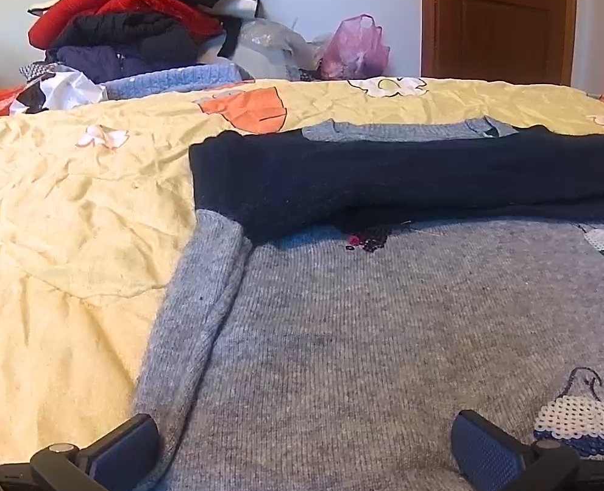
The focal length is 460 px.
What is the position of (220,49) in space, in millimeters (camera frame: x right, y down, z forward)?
(-309, -762, 1629)

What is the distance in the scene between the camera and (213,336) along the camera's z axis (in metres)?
0.173

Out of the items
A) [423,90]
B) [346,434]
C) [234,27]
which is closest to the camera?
[346,434]

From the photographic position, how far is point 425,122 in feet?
1.381

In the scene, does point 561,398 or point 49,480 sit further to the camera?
point 561,398

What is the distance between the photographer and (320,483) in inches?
4.74

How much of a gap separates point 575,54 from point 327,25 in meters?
1.390

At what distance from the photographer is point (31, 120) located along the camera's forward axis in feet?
1.732

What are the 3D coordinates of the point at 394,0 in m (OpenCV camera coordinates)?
(0.443, -1.217, 1.991)

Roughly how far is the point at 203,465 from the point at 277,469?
23 mm

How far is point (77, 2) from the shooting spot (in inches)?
51.38

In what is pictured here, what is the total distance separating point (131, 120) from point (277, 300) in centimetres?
36.0

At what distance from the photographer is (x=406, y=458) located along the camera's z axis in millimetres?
125

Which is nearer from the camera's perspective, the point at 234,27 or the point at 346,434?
the point at 346,434

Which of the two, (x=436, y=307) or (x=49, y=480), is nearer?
(x=49, y=480)

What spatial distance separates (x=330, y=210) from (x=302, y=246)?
2.7 cm

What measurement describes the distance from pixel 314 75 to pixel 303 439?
1902 mm

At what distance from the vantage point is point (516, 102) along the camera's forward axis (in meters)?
0.500

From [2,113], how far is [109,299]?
0.653 m

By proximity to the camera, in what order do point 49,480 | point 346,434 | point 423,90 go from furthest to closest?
point 423,90 > point 346,434 > point 49,480

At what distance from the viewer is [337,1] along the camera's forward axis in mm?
1985

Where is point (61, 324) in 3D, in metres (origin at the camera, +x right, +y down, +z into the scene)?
(-0.112, 0.034, 0.190)

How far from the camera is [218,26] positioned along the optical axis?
161.0 centimetres
